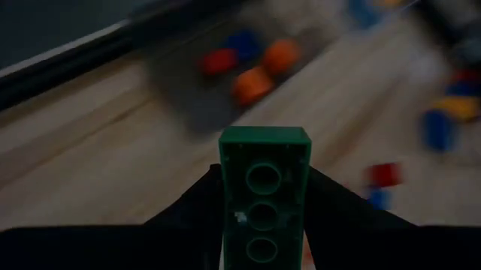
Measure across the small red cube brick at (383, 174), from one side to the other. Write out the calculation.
Real span ~ 3.0 cm
Edges: (382, 164), (386, 186)
Apparent span = sqrt((386 - 382)**2 + (186 - 164)**2) = 22 px
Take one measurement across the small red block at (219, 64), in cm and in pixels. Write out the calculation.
Real span ~ 2.5 cm
Edges: (215, 51), (222, 72)
Apparent span = sqrt((222 - 215)**2 + (72 - 51)**2) = 22 px
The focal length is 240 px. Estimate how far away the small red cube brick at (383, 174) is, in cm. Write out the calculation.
Distance = focal length * real span / apparent span = 240 * 3.0 / 22 = 32.7 cm
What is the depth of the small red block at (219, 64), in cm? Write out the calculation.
Distance = focal length * real span / apparent span = 240 * 2.5 / 22 = 27.3 cm
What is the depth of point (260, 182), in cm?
8.8
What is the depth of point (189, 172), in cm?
27.7
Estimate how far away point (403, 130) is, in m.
0.40
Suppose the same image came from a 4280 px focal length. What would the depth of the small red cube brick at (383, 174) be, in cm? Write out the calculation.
Distance = focal length * real span / apparent span = 4280 * 3.0 / 22 = 583.6 cm
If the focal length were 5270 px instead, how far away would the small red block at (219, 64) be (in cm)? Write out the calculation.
Distance = focal length * real span / apparent span = 5270 * 2.5 / 22 = 598.9 cm
